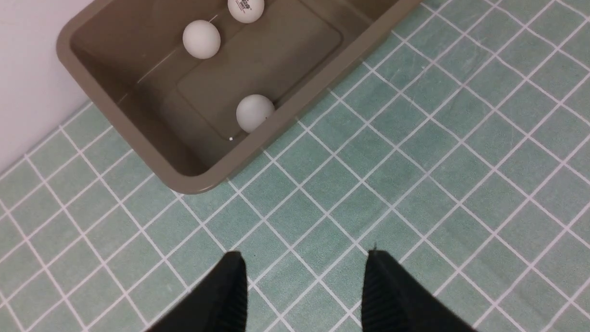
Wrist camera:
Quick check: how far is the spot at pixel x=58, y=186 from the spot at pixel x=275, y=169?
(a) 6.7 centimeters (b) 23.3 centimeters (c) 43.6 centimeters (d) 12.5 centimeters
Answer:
b
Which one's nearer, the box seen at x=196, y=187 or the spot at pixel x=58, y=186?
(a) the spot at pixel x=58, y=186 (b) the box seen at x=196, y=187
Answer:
b
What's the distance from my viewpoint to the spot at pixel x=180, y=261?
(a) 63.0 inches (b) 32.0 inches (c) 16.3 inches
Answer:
c
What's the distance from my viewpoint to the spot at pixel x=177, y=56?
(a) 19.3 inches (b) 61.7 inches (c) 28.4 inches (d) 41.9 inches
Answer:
a
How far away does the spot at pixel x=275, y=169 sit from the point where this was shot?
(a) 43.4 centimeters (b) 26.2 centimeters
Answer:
a
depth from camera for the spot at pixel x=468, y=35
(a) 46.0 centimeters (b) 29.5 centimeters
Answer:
a
